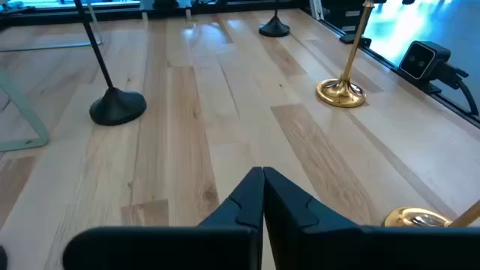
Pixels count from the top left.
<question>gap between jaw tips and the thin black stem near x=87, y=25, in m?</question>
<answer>0.27 meters</answer>
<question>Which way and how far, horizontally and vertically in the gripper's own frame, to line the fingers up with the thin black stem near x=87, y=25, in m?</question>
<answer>left: 0.18 meters / up: 0.08 meters</answer>
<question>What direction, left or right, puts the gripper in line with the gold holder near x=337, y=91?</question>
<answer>right</answer>
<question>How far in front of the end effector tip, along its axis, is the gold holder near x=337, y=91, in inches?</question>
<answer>10 inches</answer>
